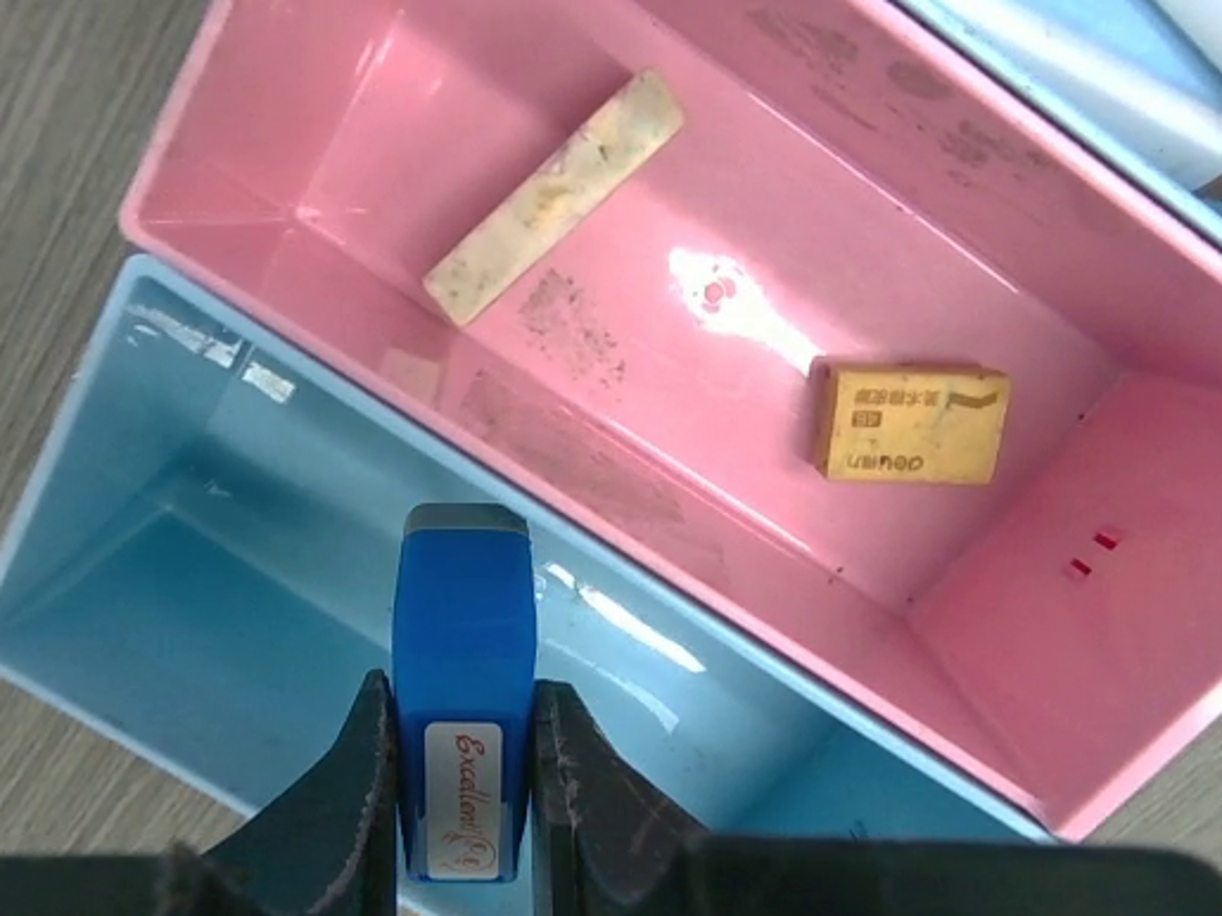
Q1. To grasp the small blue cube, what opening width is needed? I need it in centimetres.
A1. 1.8 cm

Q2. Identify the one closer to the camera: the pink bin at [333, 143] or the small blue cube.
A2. The small blue cube

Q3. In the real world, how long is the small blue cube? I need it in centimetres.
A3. 5.4 cm

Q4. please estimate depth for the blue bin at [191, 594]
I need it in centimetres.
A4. 19.2 cm

